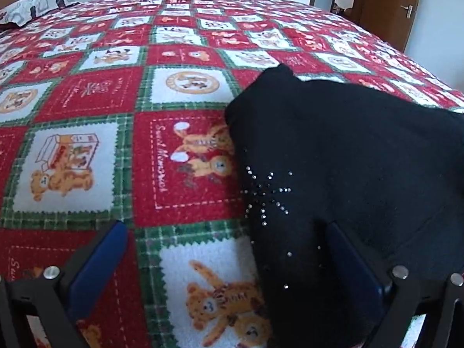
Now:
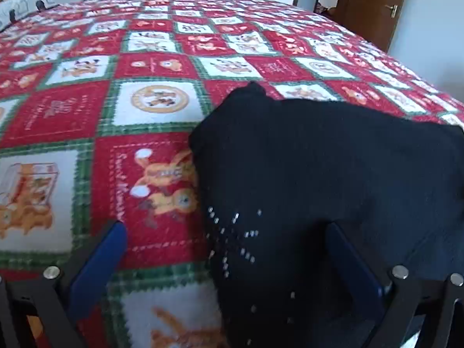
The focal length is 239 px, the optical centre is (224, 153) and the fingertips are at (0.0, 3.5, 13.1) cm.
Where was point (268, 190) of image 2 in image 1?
[298, 155]
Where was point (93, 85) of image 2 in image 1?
[128, 70]
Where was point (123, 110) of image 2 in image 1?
[158, 90]
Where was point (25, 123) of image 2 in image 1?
[62, 101]
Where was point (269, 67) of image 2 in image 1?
[291, 60]
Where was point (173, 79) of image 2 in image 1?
[203, 67]
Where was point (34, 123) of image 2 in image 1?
[71, 101]
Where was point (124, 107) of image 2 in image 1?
[160, 88]
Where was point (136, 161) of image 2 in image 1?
[175, 132]
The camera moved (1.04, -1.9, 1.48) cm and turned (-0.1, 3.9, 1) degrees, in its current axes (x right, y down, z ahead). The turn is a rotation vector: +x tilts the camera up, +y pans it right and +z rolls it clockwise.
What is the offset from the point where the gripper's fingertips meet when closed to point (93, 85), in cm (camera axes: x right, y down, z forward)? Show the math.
Match in image 1: (128, 70)
Lens distortion: significant, but it mostly cancels in the depth
Without the rotation = (128, 70) rotated by (0.1, -3.9, -1) degrees = (107, 69)
Shift in y = 69 - 85 = -16 px
Pixels from centre = 69 - 153 = -84 px
Depth = (focal length × move down - pixels from centre × move ahead) / shift = (239 × (-1.9) - (-84) × 1.48) / (-16) = (-454.1 - (-124.32)) / (-16) = -329.78 / (-16) = 20.6 cm
Right of the camera ≈ -13.1 cm
Down from the camera ≈ -6.8 cm
From the fingertips = (right, down, depth) - fingertips = (-13.1, -6.8, 20.6) - (0.0, 3.5, 13.1) = (-13.1, -10.3, 7.5) cm
Between the fingers? no
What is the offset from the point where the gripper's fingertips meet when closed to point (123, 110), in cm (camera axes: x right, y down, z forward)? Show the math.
Match in image 1: (158, 90)
Lens distortion: small
Without the rotation = (158, 90) rotated by (0.1, -3.9, -1) degrees = (139, 90)
Shift in y = 90 - 110 = -20 px
Pixels from centre = 90 - 153 = -63 px
Depth = (focal length × move down - pixels from centre × move ahead) / shift = (239 × (-1.9) - (-63) × 1.48) / (-20) = (-454.1 - (-93.24)) / (-20) = -360.86 / (-20) = 18.0 cm
Right of the camera ≈ -8.4 cm
Down from the camera ≈ -3.5 cm
From the fingertips = (right, down, depth) - fingertips = (-8.4, -3.5, 18.0) - (0.0, 3.5, 13.1) = (-8.4, -7.0, 4.9) cm
Between the fingers? no
